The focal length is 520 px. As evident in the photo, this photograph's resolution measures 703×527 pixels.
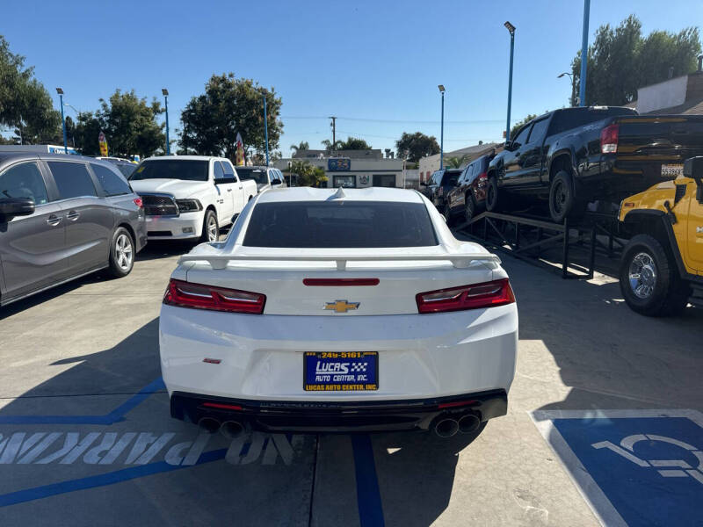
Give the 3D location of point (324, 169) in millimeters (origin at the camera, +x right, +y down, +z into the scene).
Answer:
(-3640, -12709, 70438)

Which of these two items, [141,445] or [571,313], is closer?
[141,445]

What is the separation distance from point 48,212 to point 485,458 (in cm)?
562

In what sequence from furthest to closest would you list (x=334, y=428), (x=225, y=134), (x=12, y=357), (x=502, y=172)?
1. (x=225, y=134)
2. (x=502, y=172)
3. (x=12, y=357)
4. (x=334, y=428)

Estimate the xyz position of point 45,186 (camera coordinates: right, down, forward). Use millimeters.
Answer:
(-3688, -926, 6246)

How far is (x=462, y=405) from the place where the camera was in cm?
262

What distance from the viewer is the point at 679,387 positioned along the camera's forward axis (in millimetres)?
4090

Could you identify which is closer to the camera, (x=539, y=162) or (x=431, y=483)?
(x=431, y=483)

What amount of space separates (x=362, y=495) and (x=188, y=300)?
53.9 inches

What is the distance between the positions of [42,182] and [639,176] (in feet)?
24.4

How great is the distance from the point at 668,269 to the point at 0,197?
23.7 ft

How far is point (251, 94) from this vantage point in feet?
142

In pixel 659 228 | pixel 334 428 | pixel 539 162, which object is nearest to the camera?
pixel 334 428

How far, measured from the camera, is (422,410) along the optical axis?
2557 millimetres

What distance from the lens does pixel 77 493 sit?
9.00 ft

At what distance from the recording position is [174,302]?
2732 mm

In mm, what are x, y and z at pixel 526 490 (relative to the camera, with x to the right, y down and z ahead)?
(932, 1208, 2758)

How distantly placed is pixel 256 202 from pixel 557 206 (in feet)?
19.8

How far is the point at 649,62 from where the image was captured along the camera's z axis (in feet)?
144

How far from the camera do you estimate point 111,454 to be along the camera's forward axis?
3.13 m

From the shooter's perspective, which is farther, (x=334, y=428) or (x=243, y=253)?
(x=243, y=253)

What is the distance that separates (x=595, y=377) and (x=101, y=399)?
392 centimetres

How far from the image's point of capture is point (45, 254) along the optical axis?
6047 millimetres
